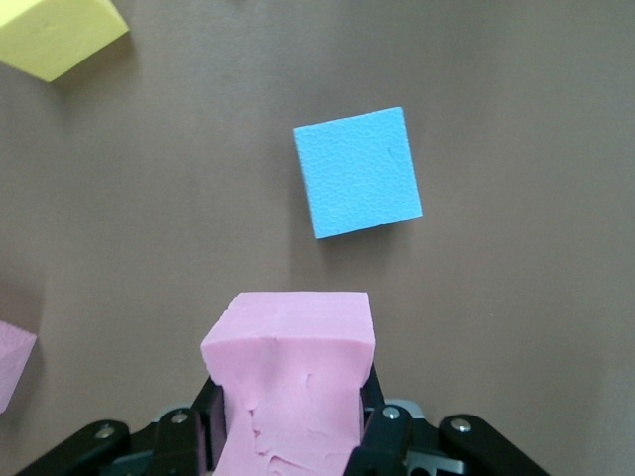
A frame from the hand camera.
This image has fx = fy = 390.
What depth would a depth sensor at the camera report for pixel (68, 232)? 259 mm
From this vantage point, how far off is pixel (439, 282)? 275 mm
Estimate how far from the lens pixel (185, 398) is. 279 mm
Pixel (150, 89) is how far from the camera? 248 mm
